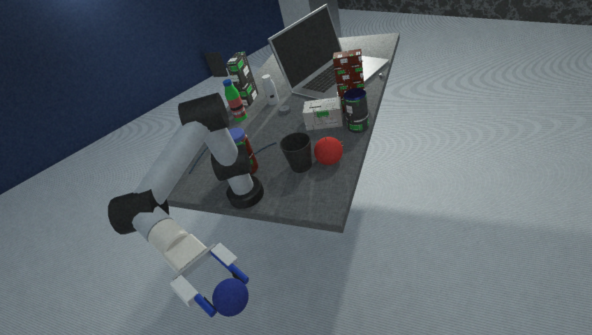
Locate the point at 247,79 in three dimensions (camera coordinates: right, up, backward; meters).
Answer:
(-0.186, 0.336, -1.234)

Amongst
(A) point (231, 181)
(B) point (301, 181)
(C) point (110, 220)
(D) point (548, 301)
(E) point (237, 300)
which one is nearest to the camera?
(E) point (237, 300)

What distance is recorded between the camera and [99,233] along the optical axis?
2327 mm

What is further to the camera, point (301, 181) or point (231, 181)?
point (301, 181)

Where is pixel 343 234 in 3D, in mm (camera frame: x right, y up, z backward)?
(276, -385, -1863)

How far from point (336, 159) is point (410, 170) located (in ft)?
4.602

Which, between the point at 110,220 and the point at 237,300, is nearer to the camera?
the point at 237,300

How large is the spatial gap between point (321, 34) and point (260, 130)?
511mm

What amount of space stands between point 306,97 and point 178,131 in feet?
2.173

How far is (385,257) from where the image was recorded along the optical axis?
1.699m

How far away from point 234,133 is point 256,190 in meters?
0.170

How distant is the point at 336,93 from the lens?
1.163 m

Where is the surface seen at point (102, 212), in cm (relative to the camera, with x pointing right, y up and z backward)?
(-149.6, -34.9, -249.7)

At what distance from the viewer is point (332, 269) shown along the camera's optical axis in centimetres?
171.4

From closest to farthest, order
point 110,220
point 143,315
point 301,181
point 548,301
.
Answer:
point 110,220, point 301,181, point 548,301, point 143,315

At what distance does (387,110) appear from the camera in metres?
2.675

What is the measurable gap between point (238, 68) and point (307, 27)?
0.326 meters

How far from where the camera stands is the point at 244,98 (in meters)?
1.246

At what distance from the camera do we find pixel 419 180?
203.9cm

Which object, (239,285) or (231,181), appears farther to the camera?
(231,181)

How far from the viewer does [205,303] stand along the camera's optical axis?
1.620ft

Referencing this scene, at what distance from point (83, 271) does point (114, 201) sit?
1917mm

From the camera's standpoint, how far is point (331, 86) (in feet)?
3.971
